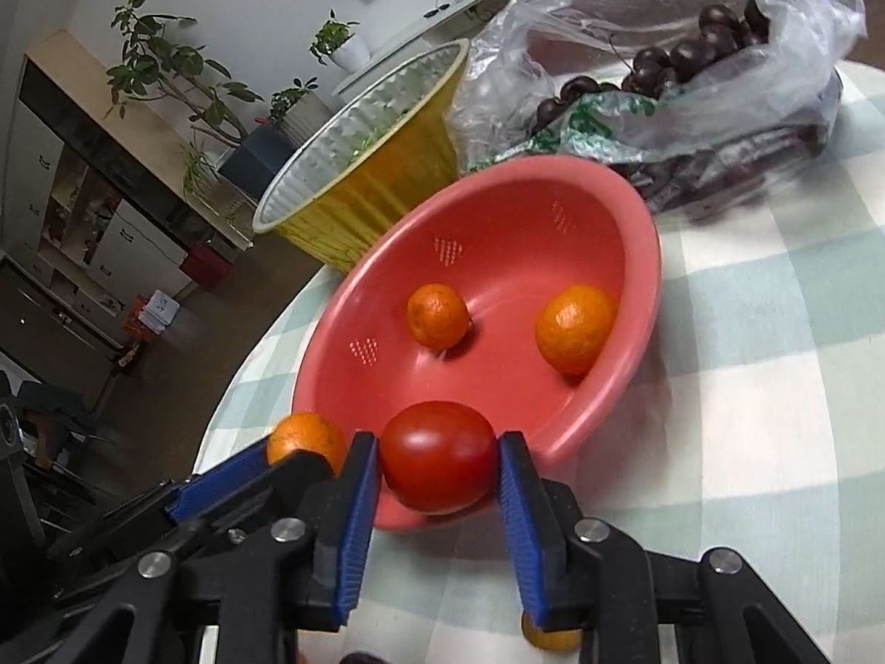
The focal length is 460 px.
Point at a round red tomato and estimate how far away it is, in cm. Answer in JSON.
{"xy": [439, 456], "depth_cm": 11.0}
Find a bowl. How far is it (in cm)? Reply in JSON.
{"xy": [522, 230], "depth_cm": 25.2}
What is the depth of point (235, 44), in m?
2.02
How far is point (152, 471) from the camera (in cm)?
200.9
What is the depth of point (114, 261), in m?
3.44
